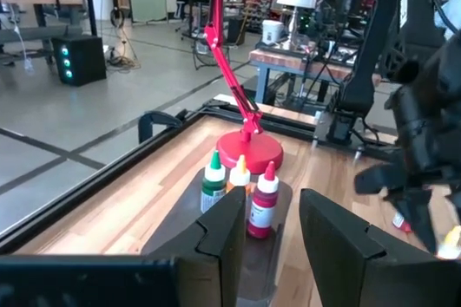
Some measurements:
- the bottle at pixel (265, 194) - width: 3 centimetres.
